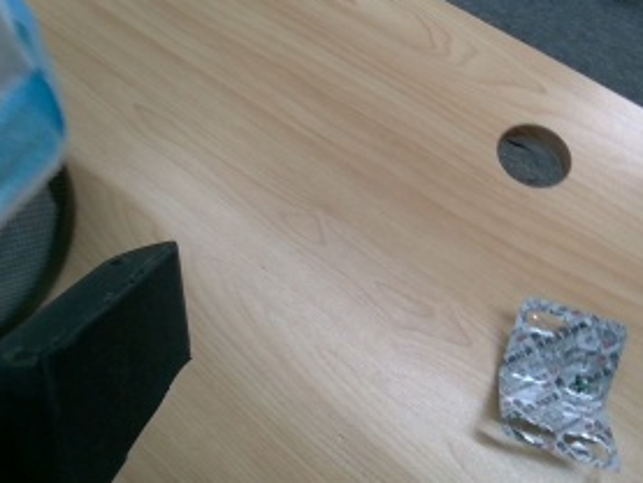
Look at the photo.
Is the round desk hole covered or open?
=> The hole is open, with no cover on it.
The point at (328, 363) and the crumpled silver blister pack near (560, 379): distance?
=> 121 mm.
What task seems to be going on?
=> The gripper seems to be clearing or picking up items from a desk.
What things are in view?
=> A wooden desk with a round hole, a silver blister pack, a black gripper finger, a blue and white item, part of a dark mesh object, and some grey carpet.
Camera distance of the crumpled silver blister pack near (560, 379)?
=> 251 mm.
